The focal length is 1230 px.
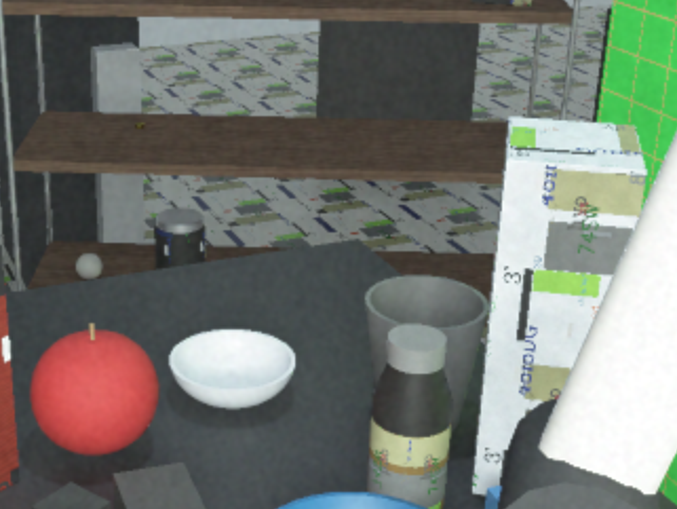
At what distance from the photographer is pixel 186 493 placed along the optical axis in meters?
0.65

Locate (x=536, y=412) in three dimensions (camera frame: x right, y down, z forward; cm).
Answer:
(7.1, 5.7, 45.3)

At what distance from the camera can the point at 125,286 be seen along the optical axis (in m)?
0.94

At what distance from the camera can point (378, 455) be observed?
65.2cm

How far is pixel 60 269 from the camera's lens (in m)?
2.01

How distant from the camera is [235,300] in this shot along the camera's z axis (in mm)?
927

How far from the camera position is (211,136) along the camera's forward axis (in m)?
1.93

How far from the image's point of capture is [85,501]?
2.093 ft

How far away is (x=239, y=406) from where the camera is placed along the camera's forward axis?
2.528ft

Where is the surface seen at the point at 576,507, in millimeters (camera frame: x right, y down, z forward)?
(76, 81, 404)
